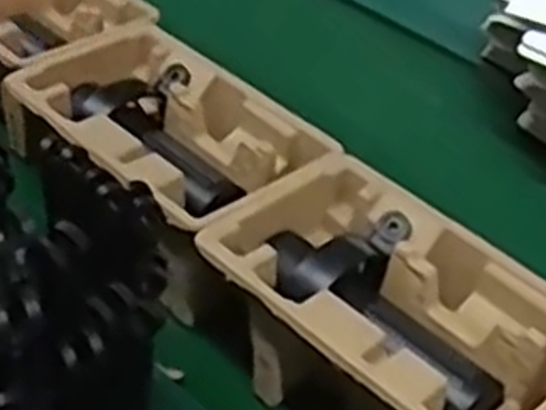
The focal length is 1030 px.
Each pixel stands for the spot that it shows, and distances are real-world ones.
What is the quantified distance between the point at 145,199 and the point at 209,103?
0.21 metres

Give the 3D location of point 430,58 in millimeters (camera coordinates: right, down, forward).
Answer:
(154, -144, 1019)

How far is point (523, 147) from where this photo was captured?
3.179 feet

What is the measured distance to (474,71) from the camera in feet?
3.23

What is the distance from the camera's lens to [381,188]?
2.245 feet

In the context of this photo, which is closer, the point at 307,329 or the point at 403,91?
the point at 307,329

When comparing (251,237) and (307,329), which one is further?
(251,237)

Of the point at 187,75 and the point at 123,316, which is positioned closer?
the point at 123,316

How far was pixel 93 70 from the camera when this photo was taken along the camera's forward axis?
2.619 feet

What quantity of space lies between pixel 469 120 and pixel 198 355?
0.42m

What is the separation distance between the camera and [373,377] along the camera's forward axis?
56.7 centimetres

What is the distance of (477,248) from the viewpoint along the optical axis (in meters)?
0.66

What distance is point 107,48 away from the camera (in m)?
0.80

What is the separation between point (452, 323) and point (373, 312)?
5.1 cm

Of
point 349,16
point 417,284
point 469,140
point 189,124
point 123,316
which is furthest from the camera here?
point 349,16

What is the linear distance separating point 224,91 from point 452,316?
250 mm

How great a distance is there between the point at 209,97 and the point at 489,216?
378 mm

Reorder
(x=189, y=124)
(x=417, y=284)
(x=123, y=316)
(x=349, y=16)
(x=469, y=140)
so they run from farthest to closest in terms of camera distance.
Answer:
(x=349, y=16), (x=469, y=140), (x=189, y=124), (x=417, y=284), (x=123, y=316)

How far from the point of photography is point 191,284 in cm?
70.2

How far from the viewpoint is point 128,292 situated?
54.1 centimetres

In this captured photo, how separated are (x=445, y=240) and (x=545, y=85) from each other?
30.0 cm

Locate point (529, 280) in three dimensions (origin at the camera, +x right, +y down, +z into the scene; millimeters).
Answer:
(156, 46, 636)

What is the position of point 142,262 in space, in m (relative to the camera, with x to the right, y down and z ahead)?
(-0.075, 0.033, 0.585)
